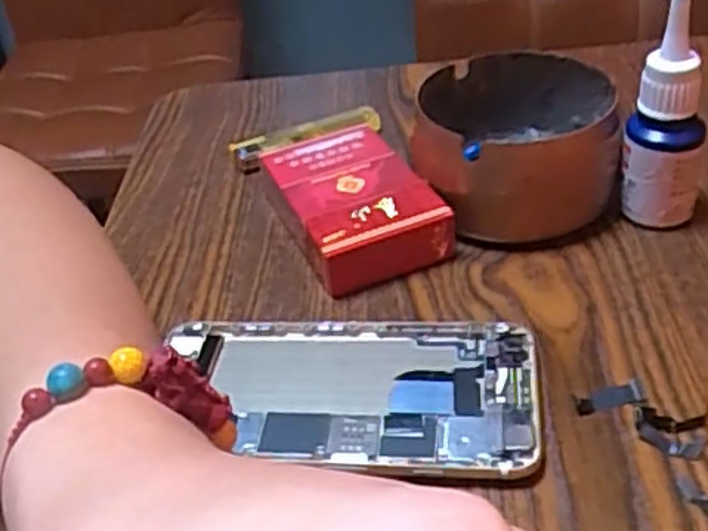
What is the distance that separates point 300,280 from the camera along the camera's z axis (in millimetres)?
350

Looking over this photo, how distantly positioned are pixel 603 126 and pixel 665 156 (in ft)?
0.091

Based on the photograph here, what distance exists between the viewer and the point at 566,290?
0.331 m

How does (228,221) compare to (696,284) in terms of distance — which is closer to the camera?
(696,284)

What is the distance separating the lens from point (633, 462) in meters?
0.266

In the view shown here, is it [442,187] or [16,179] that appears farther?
[442,187]

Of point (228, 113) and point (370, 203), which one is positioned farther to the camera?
point (228, 113)

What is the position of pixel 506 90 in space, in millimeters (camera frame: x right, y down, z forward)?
(70, -80, 389)

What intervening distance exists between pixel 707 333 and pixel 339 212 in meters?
0.144

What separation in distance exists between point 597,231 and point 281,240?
13.5 centimetres

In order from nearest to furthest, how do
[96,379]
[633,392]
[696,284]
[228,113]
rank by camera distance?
[96,379], [633,392], [696,284], [228,113]

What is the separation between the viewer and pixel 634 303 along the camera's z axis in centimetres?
32.0

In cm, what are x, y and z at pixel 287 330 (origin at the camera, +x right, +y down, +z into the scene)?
(-2.5, 2.4, 32.1)

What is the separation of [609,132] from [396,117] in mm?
137

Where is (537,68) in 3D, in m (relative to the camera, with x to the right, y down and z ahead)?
(0.082, -0.089, 0.381)

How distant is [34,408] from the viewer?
18.0 cm

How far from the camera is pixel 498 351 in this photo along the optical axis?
30.2 centimetres

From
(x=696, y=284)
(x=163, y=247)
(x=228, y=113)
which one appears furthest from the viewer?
(x=228, y=113)

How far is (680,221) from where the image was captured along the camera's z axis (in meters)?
0.353

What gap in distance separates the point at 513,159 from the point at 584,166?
0.033m

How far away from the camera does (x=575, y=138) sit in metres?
0.334

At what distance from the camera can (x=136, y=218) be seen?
0.401 meters

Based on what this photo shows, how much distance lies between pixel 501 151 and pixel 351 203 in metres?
0.065
